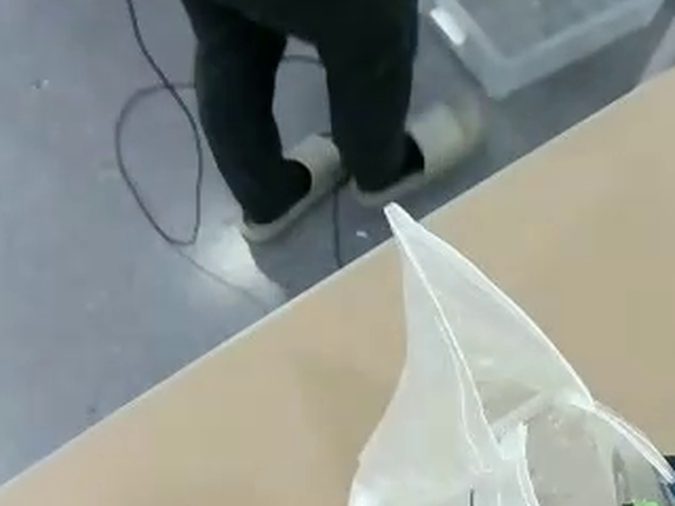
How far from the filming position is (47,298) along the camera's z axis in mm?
1447

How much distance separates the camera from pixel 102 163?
1546 millimetres

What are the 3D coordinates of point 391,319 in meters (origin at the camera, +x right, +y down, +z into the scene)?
(0.035, 0.044, 0.506)

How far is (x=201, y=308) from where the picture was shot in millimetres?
1422

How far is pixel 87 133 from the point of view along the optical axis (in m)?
1.574

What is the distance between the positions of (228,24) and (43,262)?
2.394 feet

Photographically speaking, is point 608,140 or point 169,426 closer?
point 169,426

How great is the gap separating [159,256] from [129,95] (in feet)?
1.263

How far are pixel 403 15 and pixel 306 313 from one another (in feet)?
1.757

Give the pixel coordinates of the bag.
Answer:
(517, 490)

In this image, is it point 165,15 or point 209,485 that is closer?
point 209,485

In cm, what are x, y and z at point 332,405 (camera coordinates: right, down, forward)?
(-0.4, 9.8, 48.7)

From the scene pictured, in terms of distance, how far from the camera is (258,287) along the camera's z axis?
4.696ft

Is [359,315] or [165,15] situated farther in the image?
[165,15]

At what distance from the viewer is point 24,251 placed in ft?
4.876

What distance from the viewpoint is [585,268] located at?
0.516m

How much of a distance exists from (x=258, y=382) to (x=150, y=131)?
46.26 inches

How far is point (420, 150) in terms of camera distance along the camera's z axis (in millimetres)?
1425
